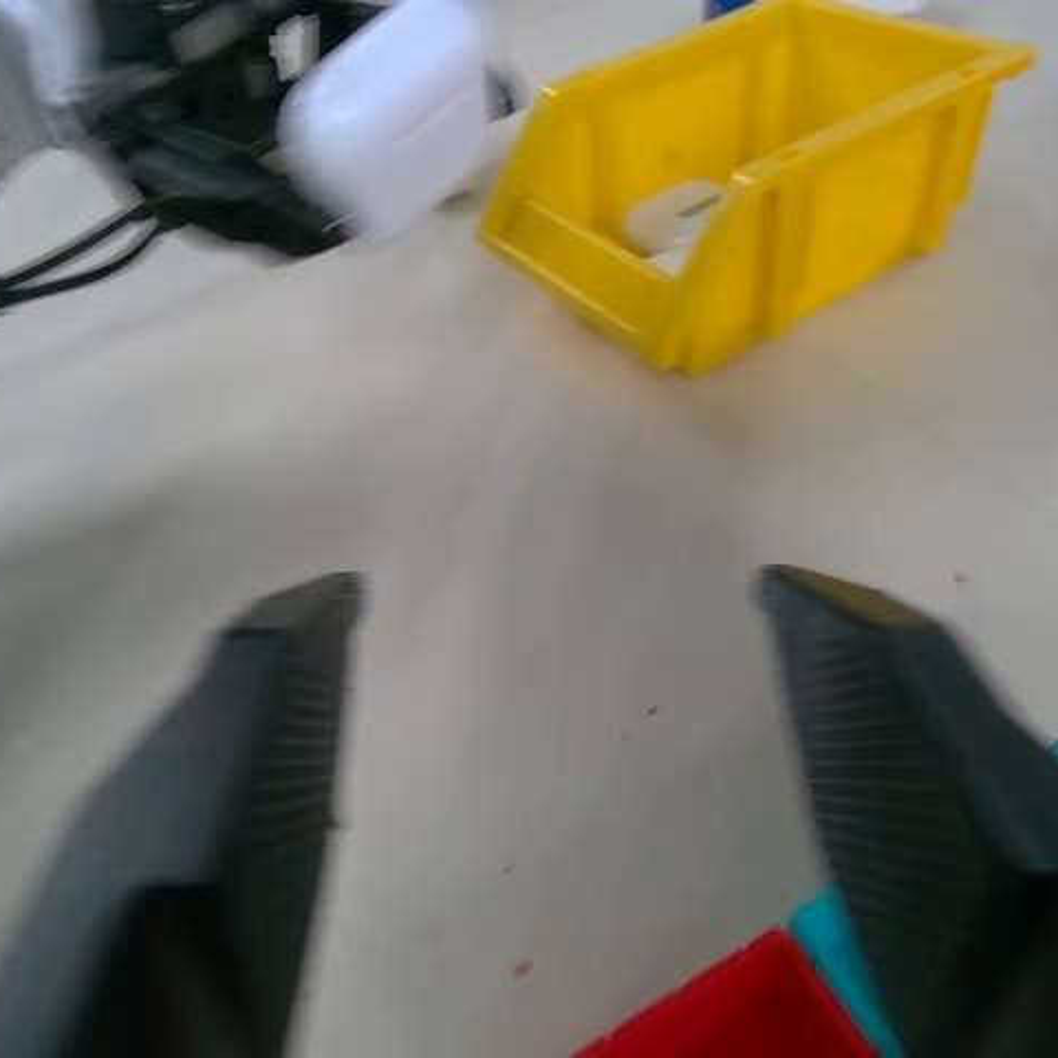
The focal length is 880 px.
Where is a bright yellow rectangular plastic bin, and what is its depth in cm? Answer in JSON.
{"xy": [845, 76], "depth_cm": 37.1}
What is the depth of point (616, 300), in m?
0.307
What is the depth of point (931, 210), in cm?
33.6
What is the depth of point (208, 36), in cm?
21.8
